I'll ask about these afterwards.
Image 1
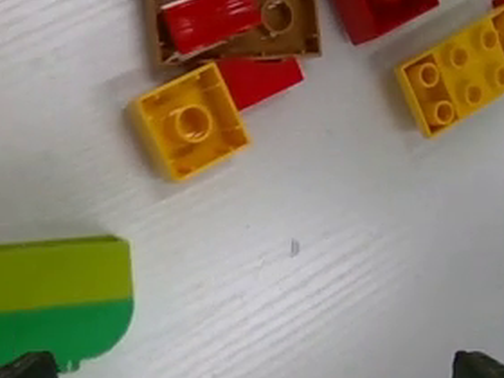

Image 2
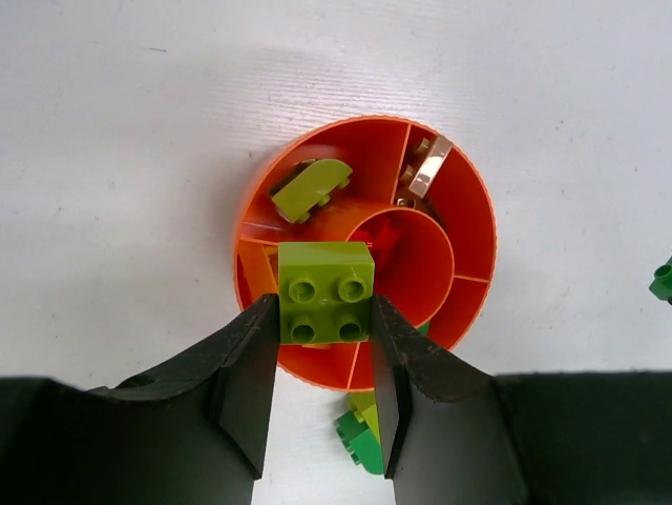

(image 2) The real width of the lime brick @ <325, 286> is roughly 3.1 centimeters.
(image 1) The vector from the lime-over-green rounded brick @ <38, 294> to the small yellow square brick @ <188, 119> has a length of 7.9 centimeters.
